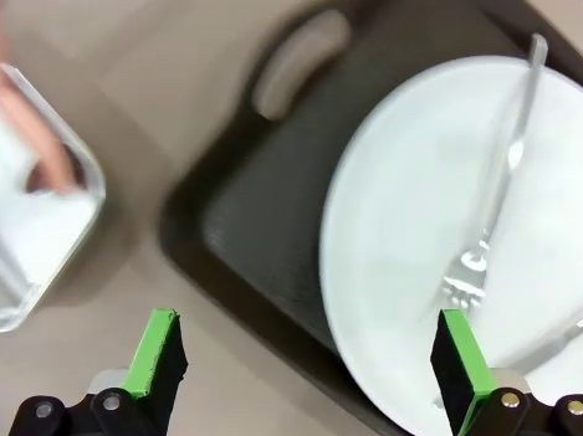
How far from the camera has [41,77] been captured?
0.282 meters

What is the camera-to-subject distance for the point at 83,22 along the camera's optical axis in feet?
0.935

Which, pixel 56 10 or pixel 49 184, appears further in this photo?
pixel 56 10

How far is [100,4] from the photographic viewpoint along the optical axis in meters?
0.286

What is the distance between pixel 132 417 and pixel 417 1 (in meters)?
0.313

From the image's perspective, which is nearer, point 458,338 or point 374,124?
point 458,338

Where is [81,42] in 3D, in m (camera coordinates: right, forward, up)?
(-0.154, 0.284, 0.125)

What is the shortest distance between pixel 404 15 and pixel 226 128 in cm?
14.9

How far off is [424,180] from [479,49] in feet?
0.380

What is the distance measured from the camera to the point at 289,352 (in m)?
0.275

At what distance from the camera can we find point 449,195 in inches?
10.57

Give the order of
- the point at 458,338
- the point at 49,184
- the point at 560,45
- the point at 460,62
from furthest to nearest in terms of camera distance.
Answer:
the point at 560,45 → the point at 460,62 → the point at 49,184 → the point at 458,338

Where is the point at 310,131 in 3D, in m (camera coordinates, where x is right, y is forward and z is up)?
(0.012, 0.284, 0.056)

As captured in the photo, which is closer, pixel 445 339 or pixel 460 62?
pixel 445 339

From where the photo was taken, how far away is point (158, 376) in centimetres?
10.9

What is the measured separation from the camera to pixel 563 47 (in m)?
0.291

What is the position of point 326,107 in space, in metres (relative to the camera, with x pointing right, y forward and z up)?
(0.022, 0.285, 0.072)

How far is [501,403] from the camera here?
0.291ft

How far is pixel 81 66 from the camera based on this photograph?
0.928 feet

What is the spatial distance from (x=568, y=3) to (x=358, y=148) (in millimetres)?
243

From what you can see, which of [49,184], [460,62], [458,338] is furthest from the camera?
[460,62]

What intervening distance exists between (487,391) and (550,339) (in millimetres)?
221

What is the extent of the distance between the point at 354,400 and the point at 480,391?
7.64 inches
